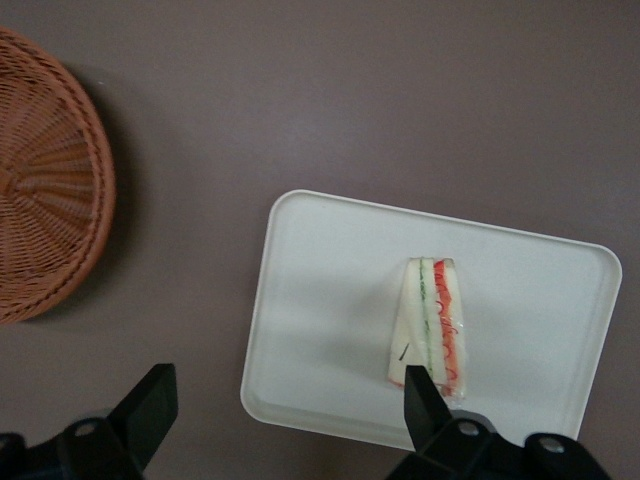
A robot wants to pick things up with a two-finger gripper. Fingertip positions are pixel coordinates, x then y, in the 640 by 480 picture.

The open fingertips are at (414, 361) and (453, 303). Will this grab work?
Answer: No

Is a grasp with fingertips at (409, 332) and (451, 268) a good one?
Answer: No

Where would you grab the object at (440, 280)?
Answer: [[399, 336], [468, 331]]

